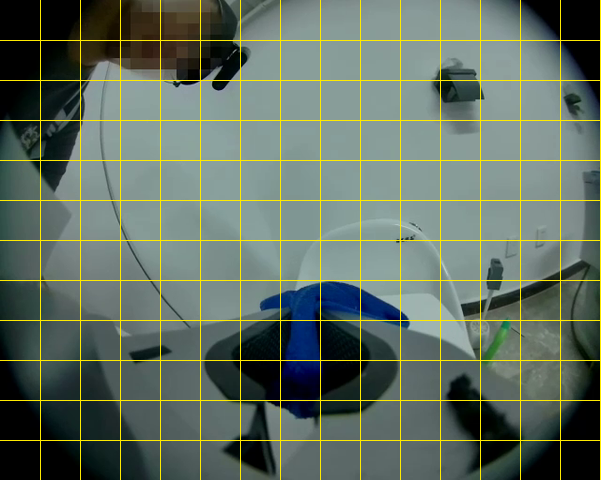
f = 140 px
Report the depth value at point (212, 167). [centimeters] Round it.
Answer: Measured from the camera, point (212, 167) is 59 cm away.
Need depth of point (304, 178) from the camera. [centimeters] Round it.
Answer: Point (304, 178) lies at roughly 67 cm from the camera.
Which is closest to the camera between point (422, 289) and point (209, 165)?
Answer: Between point (422, 289) and point (209, 165), the lens is nearest to point (422, 289).
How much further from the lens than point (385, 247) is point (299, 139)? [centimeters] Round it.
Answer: The camera's distance to point (299, 139) is greater than its distance to point (385, 247) by 27 cm.
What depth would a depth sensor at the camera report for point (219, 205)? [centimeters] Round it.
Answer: Point (219, 205) appears at a camera distance of 61 cm.
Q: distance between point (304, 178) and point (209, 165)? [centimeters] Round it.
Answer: The Euclidean distance from point (304, 178) to point (209, 165) measures 47 cm.
